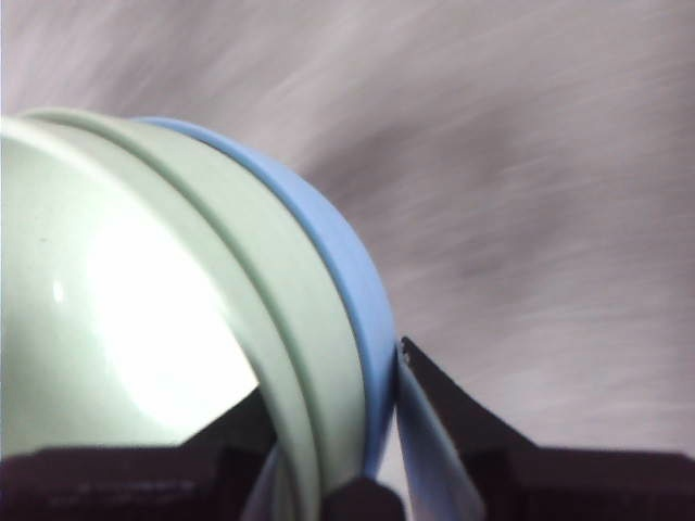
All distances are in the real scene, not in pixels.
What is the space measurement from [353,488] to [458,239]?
171 millimetres

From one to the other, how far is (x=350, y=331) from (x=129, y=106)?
0.27 meters

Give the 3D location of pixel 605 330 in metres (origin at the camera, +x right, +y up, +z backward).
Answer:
(0.100, -0.029, -0.197)

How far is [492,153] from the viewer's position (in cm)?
21.9

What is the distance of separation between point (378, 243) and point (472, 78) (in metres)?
0.09

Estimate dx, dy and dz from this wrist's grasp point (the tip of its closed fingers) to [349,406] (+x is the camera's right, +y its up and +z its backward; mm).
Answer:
(-1, -3, 38)

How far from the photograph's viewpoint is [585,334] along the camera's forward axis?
0.654 ft

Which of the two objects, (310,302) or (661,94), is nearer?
(310,302)

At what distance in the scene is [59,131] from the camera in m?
0.08

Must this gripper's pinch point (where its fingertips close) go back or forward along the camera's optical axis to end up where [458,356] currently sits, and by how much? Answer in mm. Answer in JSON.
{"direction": "forward", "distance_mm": 84}

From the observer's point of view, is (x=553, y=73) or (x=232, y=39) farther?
(x=232, y=39)

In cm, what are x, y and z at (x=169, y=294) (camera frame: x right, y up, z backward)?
(-5.5, -1.0, -14.4)

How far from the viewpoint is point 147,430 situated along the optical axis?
6.08 inches

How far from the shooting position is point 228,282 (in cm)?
7.9

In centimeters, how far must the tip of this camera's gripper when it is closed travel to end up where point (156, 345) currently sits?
6.3

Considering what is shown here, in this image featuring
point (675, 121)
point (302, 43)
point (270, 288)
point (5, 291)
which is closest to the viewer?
point (270, 288)

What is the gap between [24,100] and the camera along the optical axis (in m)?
0.34

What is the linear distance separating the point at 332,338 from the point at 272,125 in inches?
7.74

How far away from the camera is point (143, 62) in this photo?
305 millimetres

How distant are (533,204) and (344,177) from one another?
91 mm

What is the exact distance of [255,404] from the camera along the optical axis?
9.4 centimetres

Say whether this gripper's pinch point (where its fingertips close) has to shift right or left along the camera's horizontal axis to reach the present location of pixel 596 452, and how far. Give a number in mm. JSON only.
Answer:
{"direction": "right", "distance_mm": 29}

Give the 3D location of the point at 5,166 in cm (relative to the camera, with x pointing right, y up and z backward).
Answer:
(-8.5, 2.2, -11.8)

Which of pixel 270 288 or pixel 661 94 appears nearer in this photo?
pixel 270 288

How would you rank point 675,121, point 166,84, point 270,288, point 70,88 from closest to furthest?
point 270,288
point 675,121
point 166,84
point 70,88

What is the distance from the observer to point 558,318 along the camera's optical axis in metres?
0.20
